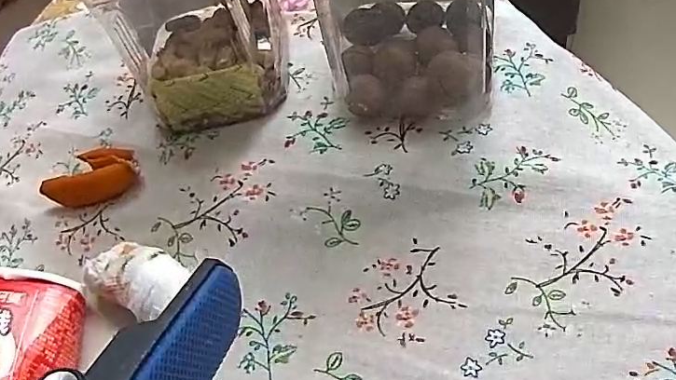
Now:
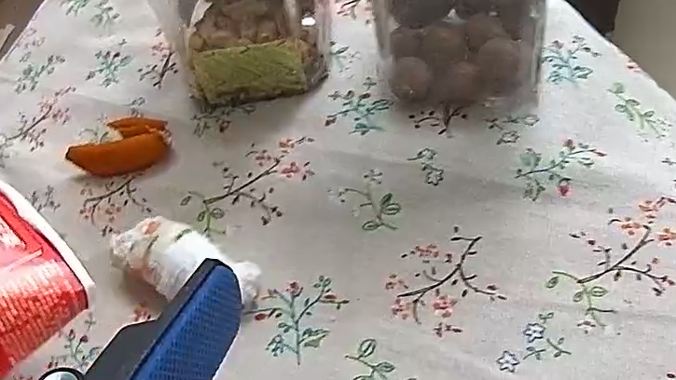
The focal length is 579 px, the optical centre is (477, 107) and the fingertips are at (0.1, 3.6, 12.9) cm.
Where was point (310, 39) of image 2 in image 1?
[267, 63]
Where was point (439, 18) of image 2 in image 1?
[390, 34]
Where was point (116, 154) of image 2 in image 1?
[87, 185]
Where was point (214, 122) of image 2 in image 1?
[179, 149]
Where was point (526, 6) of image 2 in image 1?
[473, 18]
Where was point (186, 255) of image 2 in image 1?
[161, 274]
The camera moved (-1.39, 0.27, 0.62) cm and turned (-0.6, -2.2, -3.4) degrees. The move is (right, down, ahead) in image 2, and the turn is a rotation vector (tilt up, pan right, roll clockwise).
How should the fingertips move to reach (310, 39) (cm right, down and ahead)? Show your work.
In image 1: (267, 63)
Lens distortion: too large to triangulate
Depth ≈ 32.4 cm
Right of the camera ≈ -9.6 cm
Down from the camera ≈ -4.0 cm
From the fingertips = (right, down, depth) - fingertips = (-9.6, -4.0, 32.4) - (0.1, 3.6, 12.9) = (-9.7, -7.6, 19.5) cm
Would the fingertips close on that exact spot? no
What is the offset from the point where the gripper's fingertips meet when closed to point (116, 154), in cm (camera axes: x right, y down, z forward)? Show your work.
In image 1: (87, 185)
Lens distortion: too large to triangulate
Depth ≈ 28.7 cm
Right of the camera ≈ -20.9 cm
Down from the camera ≈ 2.7 cm
From the fingertips = (right, down, depth) - fingertips = (-20.9, 2.7, 28.7) - (0.1, 3.6, 12.9) = (-21.0, -0.9, 15.8) cm
Would the fingertips close on that exact spot? no
